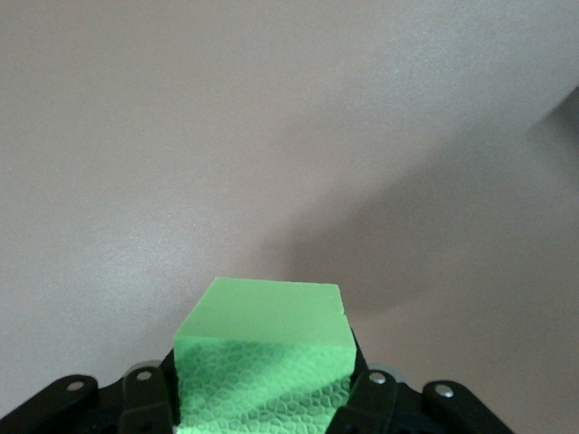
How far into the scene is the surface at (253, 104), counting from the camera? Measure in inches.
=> 9.1 inches
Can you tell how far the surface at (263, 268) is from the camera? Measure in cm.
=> 24.2 centimeters
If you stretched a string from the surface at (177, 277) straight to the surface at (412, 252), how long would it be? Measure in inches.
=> 6.4 inches
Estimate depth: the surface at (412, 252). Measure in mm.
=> 241 millimeters
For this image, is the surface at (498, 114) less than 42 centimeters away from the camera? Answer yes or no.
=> yes
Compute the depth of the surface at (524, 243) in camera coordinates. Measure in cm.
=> 24.1 centimeters
